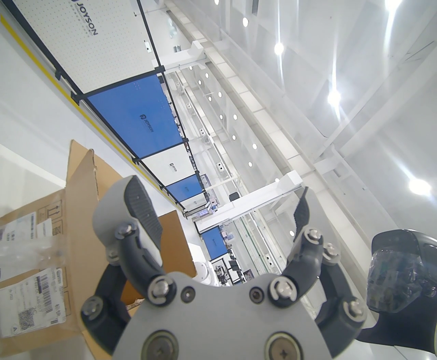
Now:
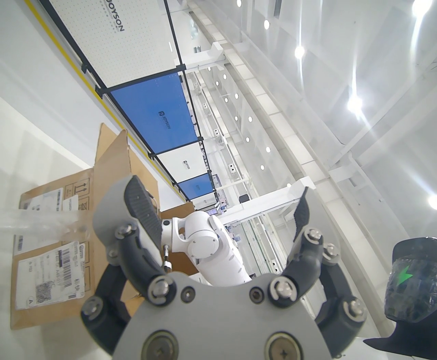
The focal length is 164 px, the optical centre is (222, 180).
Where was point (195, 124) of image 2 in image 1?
[179, 125]
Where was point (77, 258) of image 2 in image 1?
[55, 284]
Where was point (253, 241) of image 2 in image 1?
[246, 238]
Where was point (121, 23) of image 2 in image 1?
[94, 26]
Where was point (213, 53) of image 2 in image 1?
[194, 52]
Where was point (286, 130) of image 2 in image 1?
[270, 126]
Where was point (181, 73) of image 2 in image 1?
[160, 74]
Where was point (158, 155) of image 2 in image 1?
[143, 159]
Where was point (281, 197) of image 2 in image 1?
[270, 192]
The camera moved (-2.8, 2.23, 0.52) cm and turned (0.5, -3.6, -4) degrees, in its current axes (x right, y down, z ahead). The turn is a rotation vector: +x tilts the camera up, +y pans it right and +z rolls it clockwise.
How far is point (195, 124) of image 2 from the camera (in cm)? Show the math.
Match in image 1: (179, 125)
Lens distortion: small
Corrected for the turn = (179, 125) rotated by (-0.5, 3.6, 4) degrees = (194, 125)
Disparity in x = 194 - 195 = -1 px, too small to triangulate
Depth by eye ≈ 297.2 cm
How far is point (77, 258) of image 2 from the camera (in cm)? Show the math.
Match in image 1: (55, 284)
Lens distortion: too large to triangulate
Depth by eye ≈ 23.1 cm
